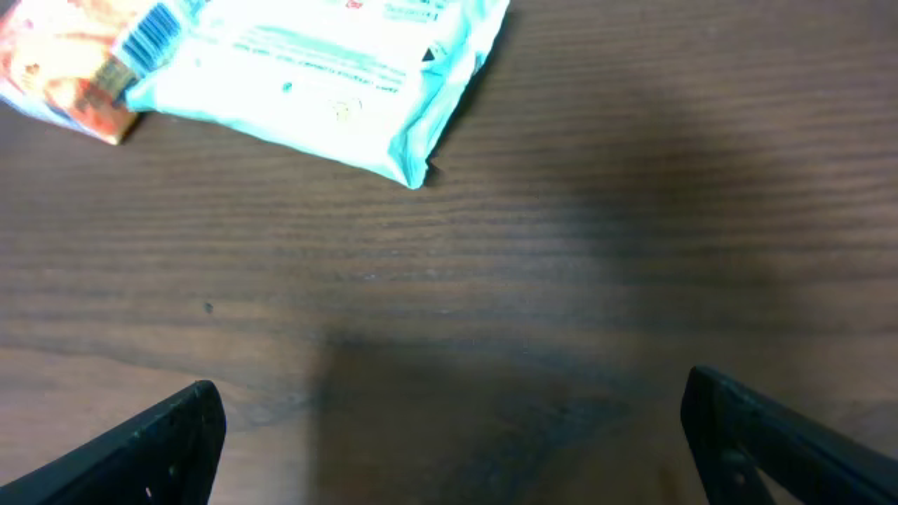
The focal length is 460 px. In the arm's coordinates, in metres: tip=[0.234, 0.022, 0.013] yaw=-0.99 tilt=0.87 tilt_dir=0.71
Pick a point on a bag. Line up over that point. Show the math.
Bag: pixel (331, 76)
Spot straight below the gripper: (458, 426)
Error right in the picture ≈ -0.035 m
Error up in the picture ≈ 0.097 m
Picture right, in the arm's axes = (cos(yaw), sin(yaw)) = (cos(-0.99), sin(-0.99)) = (0.549, -0.836)
Picture up, in the arm's axes = (-sin(yaw), cos(yaw)) = (0.836, 0.549)
Move = error right × picture right + error up × picture up = -0.035 × (0.549, -0.836) + 0.097 × (0.836, 0.549) = (0.062, 0.083) m
Target = tip + move = (0.234, 0.022) + (0.062, 0.083) = (0.296, 0.105) m
Length of the move = √(0.062² + 0.083²) = 0.104 m
Lined up to begin with (within 0.02 m)? 0.104 ≥ 0.02, so no
